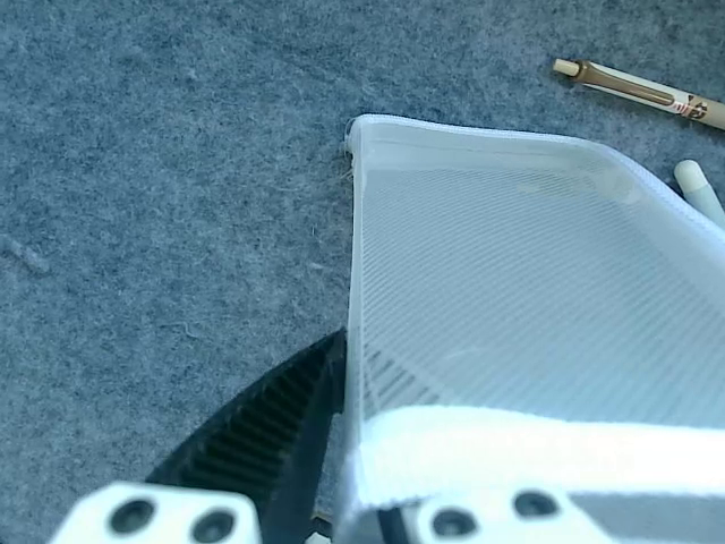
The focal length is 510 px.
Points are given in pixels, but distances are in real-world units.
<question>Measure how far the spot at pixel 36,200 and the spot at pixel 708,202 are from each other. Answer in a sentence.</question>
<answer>The vector from the spot at pixel 36,200 to the spot at pixel 708,202 has a length of 34.0 centimetres.</answer>
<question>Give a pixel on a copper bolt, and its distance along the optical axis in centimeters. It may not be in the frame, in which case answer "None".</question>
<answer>None</answer>
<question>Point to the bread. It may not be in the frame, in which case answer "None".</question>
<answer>None</answer>
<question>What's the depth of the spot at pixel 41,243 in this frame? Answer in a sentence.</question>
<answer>Relative to the camera, the spot at pixel 41,243 sits at a depth of 26.6 centimetres.</answer>
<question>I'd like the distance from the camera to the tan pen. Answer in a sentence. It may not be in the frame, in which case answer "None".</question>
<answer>From the lens, the tan pen is about 26.1 centimetres away.</answer>
